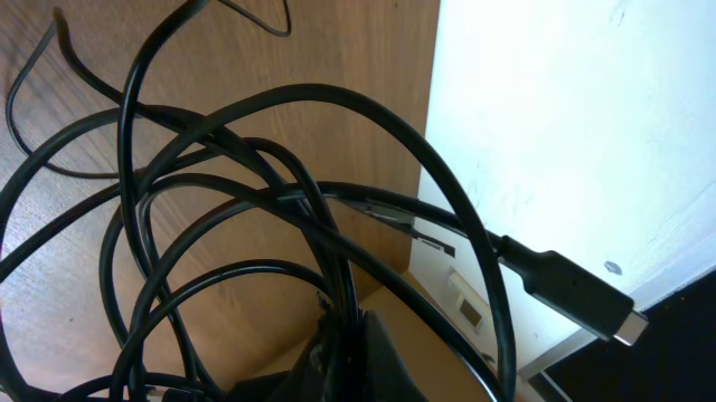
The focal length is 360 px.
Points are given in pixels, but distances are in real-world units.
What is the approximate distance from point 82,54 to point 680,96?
1.543 feet

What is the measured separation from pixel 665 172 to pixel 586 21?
15.4cm

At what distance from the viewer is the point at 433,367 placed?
90.6cm

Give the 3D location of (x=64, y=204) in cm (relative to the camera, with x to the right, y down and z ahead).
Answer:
(-28.0, 0.3, 34.1)

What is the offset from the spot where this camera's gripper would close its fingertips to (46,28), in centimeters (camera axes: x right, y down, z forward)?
(-21.7, -15.5, 15.6)

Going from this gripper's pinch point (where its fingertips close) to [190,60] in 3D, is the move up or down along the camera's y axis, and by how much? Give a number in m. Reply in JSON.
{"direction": "up", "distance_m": 0.160}

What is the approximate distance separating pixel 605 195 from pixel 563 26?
0.185 meters

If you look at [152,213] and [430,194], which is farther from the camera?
[430,194]

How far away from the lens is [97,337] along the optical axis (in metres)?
0.490

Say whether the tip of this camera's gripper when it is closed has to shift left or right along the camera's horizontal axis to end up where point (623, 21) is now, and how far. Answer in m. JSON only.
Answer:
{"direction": "right", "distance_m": 0.219}

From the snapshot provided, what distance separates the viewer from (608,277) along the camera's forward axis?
0.447 m

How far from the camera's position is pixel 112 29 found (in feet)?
0.898

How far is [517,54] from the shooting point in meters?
0.398

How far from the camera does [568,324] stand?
560 millimetres

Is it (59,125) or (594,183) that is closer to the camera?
(59,125)

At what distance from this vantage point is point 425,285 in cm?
99.6

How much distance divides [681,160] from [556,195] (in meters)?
0.146

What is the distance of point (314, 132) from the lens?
47.3 cm

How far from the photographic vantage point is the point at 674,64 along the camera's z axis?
28.2 centimetres

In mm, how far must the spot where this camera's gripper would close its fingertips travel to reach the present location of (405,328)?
933

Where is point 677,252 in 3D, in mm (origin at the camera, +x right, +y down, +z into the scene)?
(316, 51, 357)

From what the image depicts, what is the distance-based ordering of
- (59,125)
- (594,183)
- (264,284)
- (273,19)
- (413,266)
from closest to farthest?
(59,125), (273,19), (594,183), (264,284), (413,266)

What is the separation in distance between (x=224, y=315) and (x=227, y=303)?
0.121ft

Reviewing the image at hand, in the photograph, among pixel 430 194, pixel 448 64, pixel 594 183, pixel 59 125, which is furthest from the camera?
pixel 430 194

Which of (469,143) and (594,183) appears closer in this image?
(594,183)

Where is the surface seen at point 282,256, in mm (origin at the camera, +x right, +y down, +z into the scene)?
(-132, 94, 625)

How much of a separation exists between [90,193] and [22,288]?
136 mm
